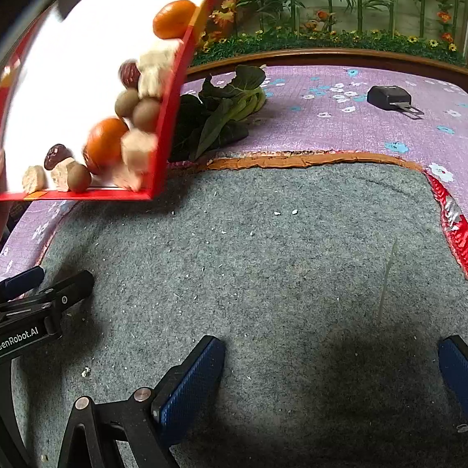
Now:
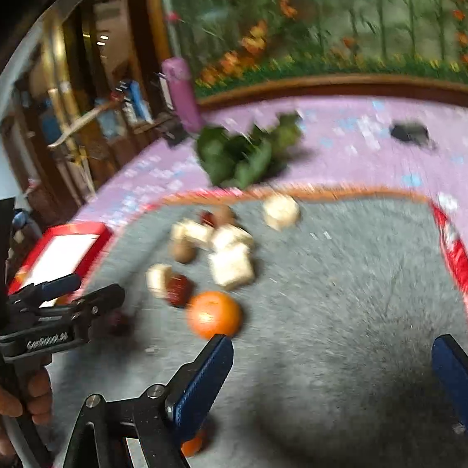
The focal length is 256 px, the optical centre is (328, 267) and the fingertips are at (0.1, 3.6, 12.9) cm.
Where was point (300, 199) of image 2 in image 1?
[260, 166]
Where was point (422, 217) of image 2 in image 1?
[415, 188]
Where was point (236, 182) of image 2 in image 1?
[188, 151]
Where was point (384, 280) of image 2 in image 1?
[374, 271]
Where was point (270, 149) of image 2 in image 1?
[228, 113]
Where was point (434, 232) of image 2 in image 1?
[432, 208]
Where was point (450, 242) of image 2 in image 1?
[453, 221]
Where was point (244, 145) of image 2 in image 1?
[198, 109]
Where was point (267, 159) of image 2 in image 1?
[223, 124]
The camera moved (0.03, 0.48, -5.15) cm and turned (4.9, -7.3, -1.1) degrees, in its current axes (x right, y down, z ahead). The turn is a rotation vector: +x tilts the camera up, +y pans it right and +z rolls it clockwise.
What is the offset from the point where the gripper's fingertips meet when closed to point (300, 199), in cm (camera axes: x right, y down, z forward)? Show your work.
Same point in image 1: (260, 166)
Lens distortion: too large to triangulate
Depth by eye ≈ 24.6 cm
Right of the camera ≈ -2.8 cm
Down from the camera ≈ -6.8 cm
From the fingertips = (right, down, depth) - fingertips = (-2.8, -6.8, 24.6) - (0.1, 3.6, 12.9) = (-2.9, -10.4, 11.7) cm
If I closed now, would that point be between the fingertips? no
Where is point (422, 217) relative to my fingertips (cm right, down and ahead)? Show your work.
Same point in image 1: (415, 188)
Lens distortion: small
Corrected for the turn = (415, 188) rotated by (-4.9, 7.3, 1.1) degrees = (452, 210)
Parallax in x = 452 - 422 = 30 px
Pixels from centre = 452 - 328 = 124 px
Depth = (focal length × move right - pixels from centre × move ahead) / parallax = (256 × 0.03 - 124 × (-5.15)) / 30 = (7.68 - (-638.6)) / 30 = 646.28 / 30 = 21.5 cm
Right of the camera ≈ 8.4 cm
Down from the camera ≈ -4.5 cm
From the fingertips = (right, down, depth) - fingertips = (8.4, -4.5, 21.5) - (0.1, 3.6, 12.9) = (8.3, -8.1, 8.6) cm
If I closed now, would that point be between the fingertips? no
